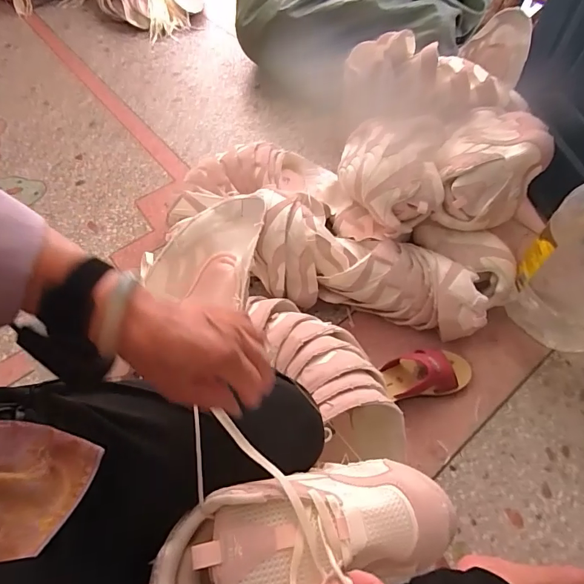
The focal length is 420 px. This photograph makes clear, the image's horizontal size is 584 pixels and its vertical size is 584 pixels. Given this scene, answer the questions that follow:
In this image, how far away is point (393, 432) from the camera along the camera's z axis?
2.137 feet

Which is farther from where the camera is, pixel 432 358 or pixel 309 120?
pixel 309 120

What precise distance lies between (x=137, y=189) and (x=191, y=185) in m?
0.237

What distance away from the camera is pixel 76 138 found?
1.150 metres

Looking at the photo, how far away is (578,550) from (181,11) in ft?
6.057

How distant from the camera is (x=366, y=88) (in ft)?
3.525

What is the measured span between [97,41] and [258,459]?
1660mm

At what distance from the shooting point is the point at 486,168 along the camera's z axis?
75.1cm

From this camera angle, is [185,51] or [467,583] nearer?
[467,583]

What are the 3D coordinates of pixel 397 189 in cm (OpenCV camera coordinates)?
(18.9, -18.9, 75.5)

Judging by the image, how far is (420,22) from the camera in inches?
43.06

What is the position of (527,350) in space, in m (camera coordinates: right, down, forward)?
(0.458, 0.111, 0.846)

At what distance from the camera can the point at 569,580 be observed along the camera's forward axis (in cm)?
59.9

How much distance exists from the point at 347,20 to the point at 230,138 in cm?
46.2

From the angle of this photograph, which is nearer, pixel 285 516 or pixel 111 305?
pixel 111 305

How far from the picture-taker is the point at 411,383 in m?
0.768

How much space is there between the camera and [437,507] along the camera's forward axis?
0.369 meters

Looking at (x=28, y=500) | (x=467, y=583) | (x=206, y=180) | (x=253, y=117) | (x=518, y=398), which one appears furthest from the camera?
(x=253, y=117)

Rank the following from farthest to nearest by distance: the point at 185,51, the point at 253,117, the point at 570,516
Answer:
the point at 185,51, the point at 253,117, the point at 570,516

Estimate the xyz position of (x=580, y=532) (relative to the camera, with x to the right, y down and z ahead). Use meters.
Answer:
(0.439, 0.365, 0.686)

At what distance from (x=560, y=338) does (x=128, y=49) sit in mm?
1576

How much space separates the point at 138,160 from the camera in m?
1.110

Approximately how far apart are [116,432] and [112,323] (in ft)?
0.364
